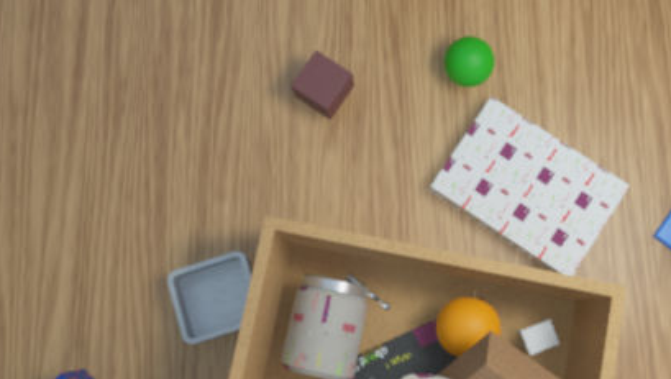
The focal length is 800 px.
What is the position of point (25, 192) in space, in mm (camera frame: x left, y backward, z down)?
(413, -1087, 4)

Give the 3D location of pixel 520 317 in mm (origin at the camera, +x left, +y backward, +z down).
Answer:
(-237, -1017, 164)

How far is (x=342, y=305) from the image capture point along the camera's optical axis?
3.065ft

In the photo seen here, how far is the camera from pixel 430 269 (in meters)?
1.025

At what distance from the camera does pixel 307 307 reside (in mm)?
940

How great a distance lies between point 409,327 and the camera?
3.361ft

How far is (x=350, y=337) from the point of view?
0.938 metres

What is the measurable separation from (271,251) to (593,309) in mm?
378

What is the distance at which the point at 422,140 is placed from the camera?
1063 mm

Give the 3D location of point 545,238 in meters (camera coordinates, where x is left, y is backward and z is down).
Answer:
(-0.265, -1.001, 0.062)

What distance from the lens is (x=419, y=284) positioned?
103.2cm

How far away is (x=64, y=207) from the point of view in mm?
1080

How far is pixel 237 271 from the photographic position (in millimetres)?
1049
